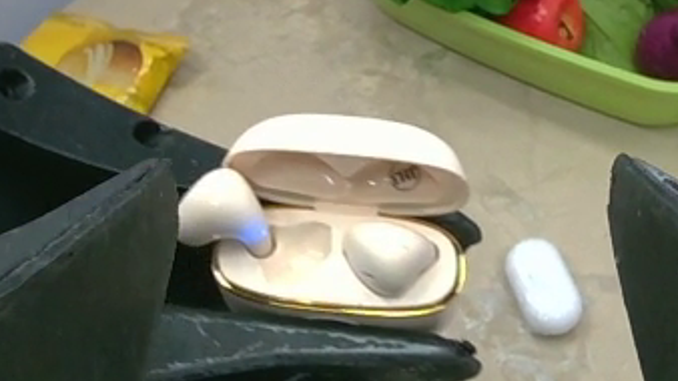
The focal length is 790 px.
the charging case at (325, 173) forward separation from the jaw tips along the tool axis: 1.2 centimeters.
the charging case at (325, 173) side relative to gripper (left/right): Left.
the white oval pebble at (538, 277) ahead of fingertips along the approach axis: 14.9 centimeters.
